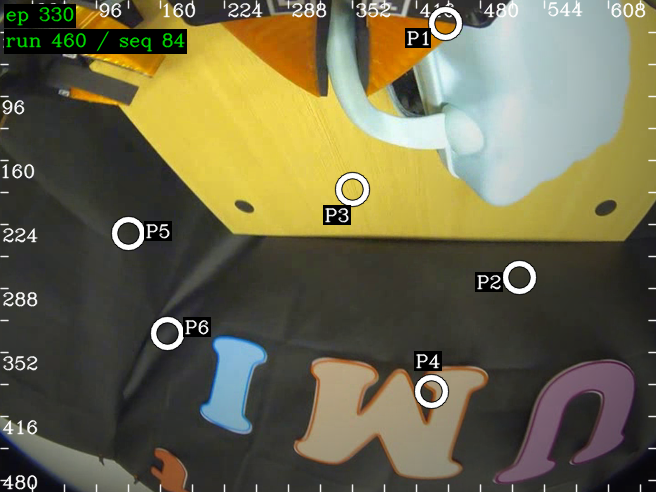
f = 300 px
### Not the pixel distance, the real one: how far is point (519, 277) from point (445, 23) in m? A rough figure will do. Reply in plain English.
The 3D distance between point (519, 277) and point (445, 23) comes to 0.59 metres.

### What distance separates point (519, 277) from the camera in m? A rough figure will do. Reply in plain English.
The range from the camera to point (519, 277) is 0.50 metres.

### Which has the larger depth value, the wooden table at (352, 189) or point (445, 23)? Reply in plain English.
As for the wooden table at (352, 189) and point (445, 23), the farther away is the wooden table at (352, 189).

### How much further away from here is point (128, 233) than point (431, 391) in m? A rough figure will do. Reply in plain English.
Depth-wise, point (128, 233) exceeds point (431, 391) by 0.34 metres.

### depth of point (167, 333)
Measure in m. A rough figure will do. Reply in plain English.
In this image, the depth of point (167, 333) is roughly 0.78 metres.

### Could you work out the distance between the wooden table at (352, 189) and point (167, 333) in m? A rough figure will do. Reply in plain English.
The 3D distance between the wooden table at (352, 189) and point (167, 333) comes to 0.75 metres.

